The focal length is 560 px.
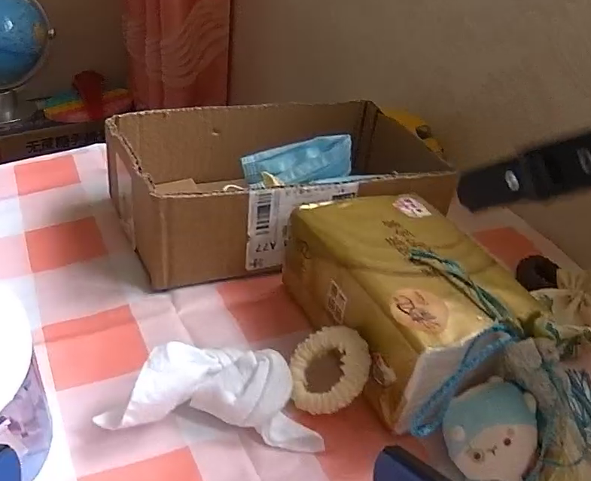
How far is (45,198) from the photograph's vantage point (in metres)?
0.431

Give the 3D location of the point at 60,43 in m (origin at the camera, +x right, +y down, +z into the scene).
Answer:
(-0.520, -0.474, 1.167)

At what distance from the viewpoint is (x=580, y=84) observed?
16.55 inches

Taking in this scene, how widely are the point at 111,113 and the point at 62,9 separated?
323 millimetres

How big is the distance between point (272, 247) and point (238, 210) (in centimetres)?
4.0

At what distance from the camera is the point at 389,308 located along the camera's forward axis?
263mm

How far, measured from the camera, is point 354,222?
0.324 m

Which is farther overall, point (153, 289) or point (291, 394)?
point (153, 289)

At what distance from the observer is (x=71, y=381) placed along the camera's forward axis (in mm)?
276

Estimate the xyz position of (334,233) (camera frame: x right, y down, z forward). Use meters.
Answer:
(0.022, -0.004, 0.312)

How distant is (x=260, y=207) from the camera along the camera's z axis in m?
0.337

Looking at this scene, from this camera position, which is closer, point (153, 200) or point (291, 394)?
point (291, 394)

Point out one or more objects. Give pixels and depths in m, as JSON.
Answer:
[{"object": "limp white cloth", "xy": [216, 387], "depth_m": 0.252}, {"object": "scrunchie", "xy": [330, 372], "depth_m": 0.288}]

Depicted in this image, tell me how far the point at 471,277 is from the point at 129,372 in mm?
191

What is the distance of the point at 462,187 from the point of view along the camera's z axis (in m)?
0.238

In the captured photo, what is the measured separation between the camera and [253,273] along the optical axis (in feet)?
1.199

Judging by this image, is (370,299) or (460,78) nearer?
(370,299)

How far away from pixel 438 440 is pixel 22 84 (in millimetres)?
1095
